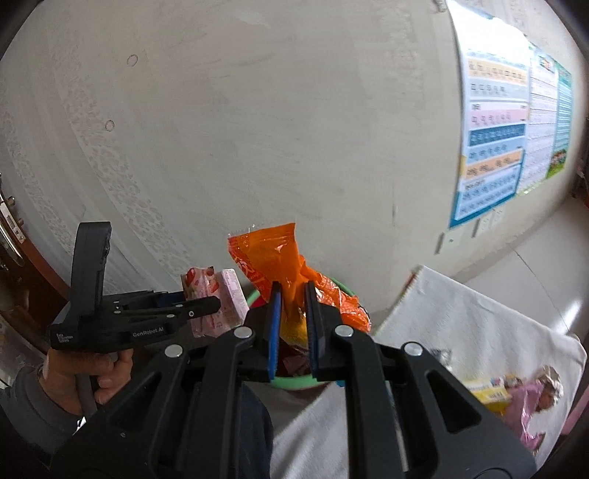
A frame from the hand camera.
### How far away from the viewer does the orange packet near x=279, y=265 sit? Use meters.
About 0.12m

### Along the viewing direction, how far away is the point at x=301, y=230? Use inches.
About 17in

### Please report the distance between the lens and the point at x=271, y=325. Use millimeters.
About 81mm

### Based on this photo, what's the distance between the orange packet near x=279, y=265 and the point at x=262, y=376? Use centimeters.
About 7cm

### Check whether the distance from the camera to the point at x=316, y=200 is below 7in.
No

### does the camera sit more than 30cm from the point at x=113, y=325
No

